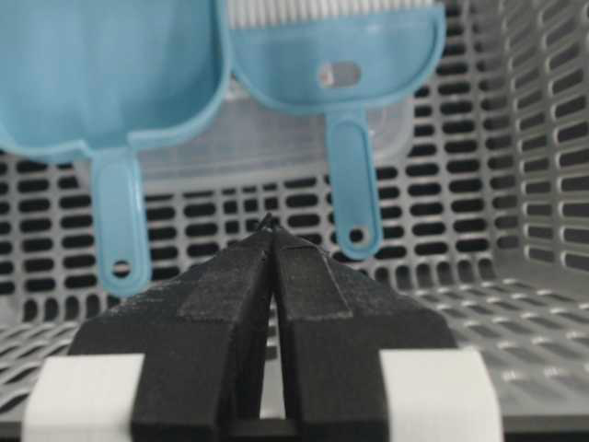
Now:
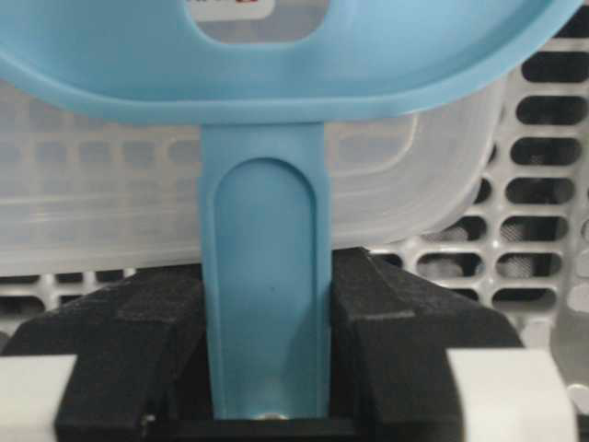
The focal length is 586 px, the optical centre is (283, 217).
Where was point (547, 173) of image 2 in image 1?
[467, 176]
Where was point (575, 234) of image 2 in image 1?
[490, 205]
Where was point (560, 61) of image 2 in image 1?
[461, 125]
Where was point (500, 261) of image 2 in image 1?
[457, 227]
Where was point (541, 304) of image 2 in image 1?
[484, 249]
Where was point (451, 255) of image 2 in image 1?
[431, 225]
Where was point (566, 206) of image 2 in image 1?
[481, 192]
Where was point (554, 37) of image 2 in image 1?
[455, 115]
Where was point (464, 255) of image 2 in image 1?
[437, 224]
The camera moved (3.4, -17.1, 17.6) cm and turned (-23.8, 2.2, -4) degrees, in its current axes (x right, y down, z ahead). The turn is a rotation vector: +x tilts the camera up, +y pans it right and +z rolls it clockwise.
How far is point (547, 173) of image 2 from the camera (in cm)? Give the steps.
Match in image 1: (467, 176)
Lens distortion: small
With the camera's turn undone = (467, 176) rotated by (23.8, -2.2, 4) degrees = (475, -75)
Disparity in y = -75 - 173 = -248 px
Pixels from centre = -75 - 217 = -292 px
Depth = (focal length × move down - pixels from centre × move ahead) / disparity = (586 × (-17.1) - (-292) × 17.6) / (-248) = (-10020.6 - (-5139.2)) / (-248) = -4881.4 / (-248) = 19.7 cm
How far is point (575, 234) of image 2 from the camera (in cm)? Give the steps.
Match in image 1: (490, 205)
Lens distortion: small
With the camera's turn undone = (490, 205) rotated by (23.8, -2.2, 4) degrees = (493, -38)
Disparity in y = -38 - 234 = -272 px
Pixels from centre = -38 - 217 = -255 px
Depth = (focal length × move down - pixels from centre × move ahead) / disparity = (586 × (-17.1) - (-255) × 17.6) / (-272) = (-10020.6 - (-4488)) / (-272) = -5532.6 / (-272) = 20.3 cm
